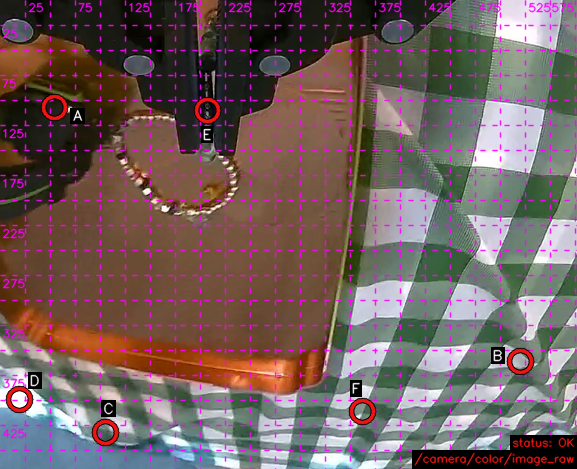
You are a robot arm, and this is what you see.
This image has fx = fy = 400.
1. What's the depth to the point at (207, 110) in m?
0.103m, roughly.
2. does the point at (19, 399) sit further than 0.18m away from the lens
Yes
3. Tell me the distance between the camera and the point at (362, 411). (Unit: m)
It's about 0.306m away.
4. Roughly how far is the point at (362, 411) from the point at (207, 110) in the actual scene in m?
Somewhere around 0.286m.
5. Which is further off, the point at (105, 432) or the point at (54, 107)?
That would be the point at (105, 432).
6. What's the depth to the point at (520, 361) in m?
Approximately 0.247m.
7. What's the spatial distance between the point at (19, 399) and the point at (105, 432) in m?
Around 0.148m.
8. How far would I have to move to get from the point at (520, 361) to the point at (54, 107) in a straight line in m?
Around 0.328m.
